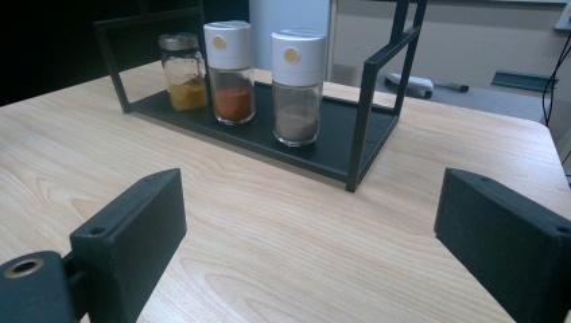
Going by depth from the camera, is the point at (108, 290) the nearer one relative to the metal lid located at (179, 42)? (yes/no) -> yes
